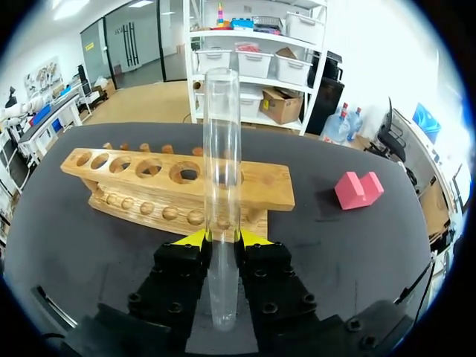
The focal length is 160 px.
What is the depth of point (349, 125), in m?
1.12
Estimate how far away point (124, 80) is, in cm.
266.4
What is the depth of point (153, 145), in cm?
25.3
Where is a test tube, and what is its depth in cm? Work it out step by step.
Position in the image: (221, 148)
Opposite edges: (205, 199), (239, 198)
Apparent size = √((239 − 205)² + (199 − 198)²) = 34 px
Actual size ≈ 2.0 cm
Distance = focal length × actual size ÷ apparent size = 160 × 2.0 ÷ 34 = 9.4 cm
